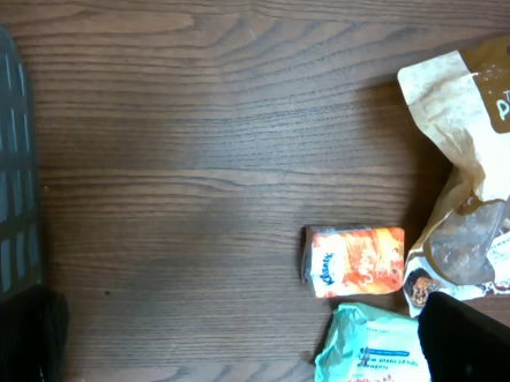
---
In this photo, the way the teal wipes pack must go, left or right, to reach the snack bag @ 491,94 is right.
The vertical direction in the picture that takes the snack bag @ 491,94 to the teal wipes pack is down.
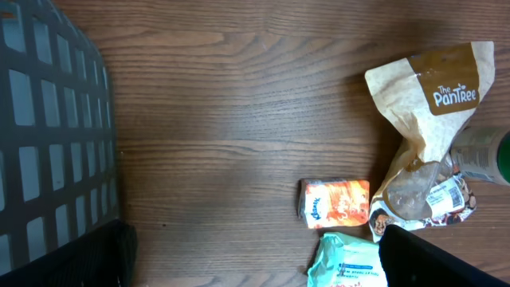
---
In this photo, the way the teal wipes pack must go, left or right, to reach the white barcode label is right.
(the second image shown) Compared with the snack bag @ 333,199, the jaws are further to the left in the image.
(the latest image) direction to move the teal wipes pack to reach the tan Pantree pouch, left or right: right
